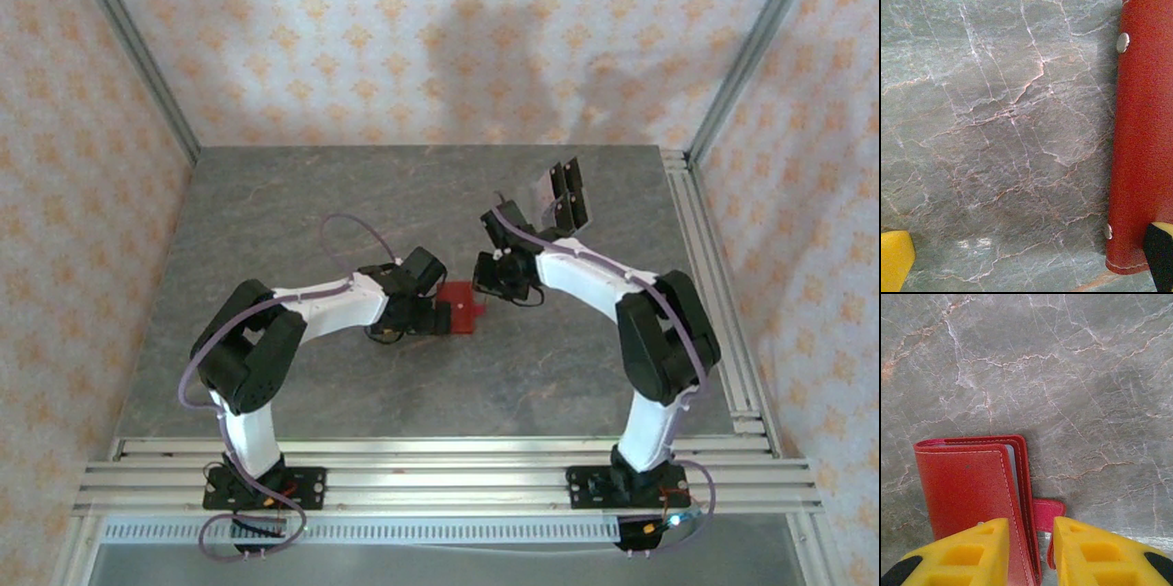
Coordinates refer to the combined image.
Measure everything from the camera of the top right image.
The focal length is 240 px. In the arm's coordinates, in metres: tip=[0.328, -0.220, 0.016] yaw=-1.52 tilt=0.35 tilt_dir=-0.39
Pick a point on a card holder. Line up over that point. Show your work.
Card holder: pixel (1169, 127)
Going straight down, the gripper lands at: (1024, 229)
Error right in the picture ≈ 0.051 m
Error up in the picture ≈ 0.041 m
Picture right, in the arm's axes = (cos(yaw), sin(yaw)) = (cos(-1.52), sin(-1.52)) = (0.051, -0.999)
Picture up, in the arm's axes = (-sin(yaw), cos(yaw)) = (0.999, 0.051)
Move = error right * picture right + error up * picture up = 0.051 * (0.051, -0.999) + 0.041 * (0.999, 0.051) = (0.044, -0.049) m
Goal = tip + move = (0.328, -0.220) + (0.044, -0.049) = (0.372, -0.269) m
Distance to move = sqrt(0.044^2 + (-0.049)^2) = 0.066 m
Lined up before moving (within 0.02 m)? 0.066 >= 0.02, so no
